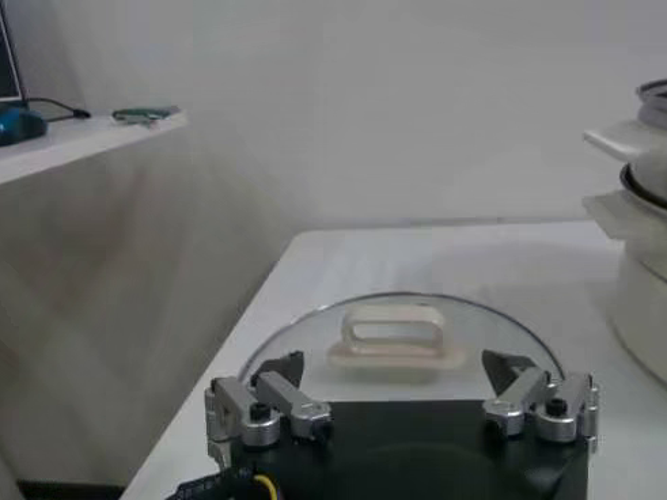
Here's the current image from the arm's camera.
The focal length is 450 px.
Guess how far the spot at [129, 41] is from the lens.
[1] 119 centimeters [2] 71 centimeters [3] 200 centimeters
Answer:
[2] 71 centimeters
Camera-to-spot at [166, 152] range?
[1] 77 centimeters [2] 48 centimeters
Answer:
[1] 77 centimeters
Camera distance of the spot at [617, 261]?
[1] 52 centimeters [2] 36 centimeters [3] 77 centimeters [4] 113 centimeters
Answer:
[1] 52 centimeters
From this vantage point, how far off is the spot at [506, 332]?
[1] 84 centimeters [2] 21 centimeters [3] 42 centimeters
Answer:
[3] 42 centimeters
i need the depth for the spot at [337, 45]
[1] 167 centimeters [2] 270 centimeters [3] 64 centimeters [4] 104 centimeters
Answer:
[3] 64 centimeters
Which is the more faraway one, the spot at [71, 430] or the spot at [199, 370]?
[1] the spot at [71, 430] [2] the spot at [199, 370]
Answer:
[1] the spot at [71, 430]
